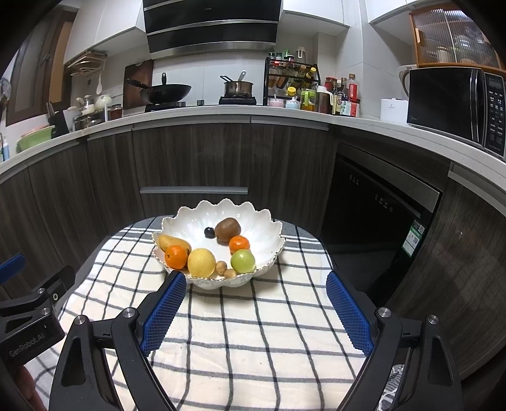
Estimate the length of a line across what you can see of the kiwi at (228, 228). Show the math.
True size ≈ 6.4 cm
Edges: (217, 239), (237, 221)
Size in pixels = √((237 - 217)² + (239 - 221)²) = 27 px
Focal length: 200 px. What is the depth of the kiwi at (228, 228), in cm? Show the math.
Distance from the camera = focal length × true size / size in pixels = 200 × 6.4 / 27 = 47.4 cm
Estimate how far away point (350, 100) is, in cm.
73.9
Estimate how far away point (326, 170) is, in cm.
89.3
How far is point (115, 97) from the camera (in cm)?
105.5
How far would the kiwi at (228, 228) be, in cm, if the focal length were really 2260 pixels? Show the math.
Distance from the camera = focal length × true size / size in pixels = 2260 × 6.4 / 27 = 535.7 cm
